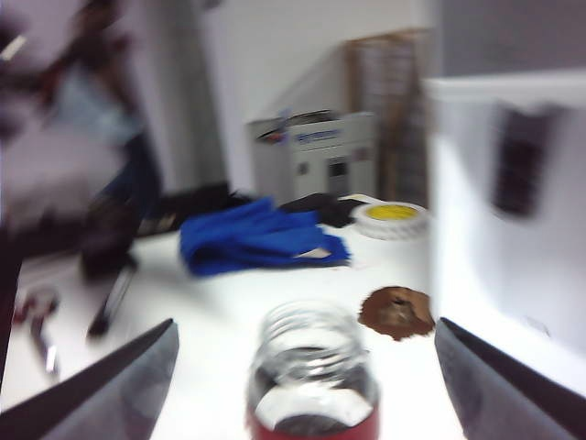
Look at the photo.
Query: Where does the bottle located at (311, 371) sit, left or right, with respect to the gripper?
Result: Right.
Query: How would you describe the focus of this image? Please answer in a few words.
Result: Blurry in many areas
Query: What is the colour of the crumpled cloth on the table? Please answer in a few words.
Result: Bright blue
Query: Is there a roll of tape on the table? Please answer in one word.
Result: Yes
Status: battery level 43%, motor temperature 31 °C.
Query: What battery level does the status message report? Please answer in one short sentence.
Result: The reported battery level is 43%.
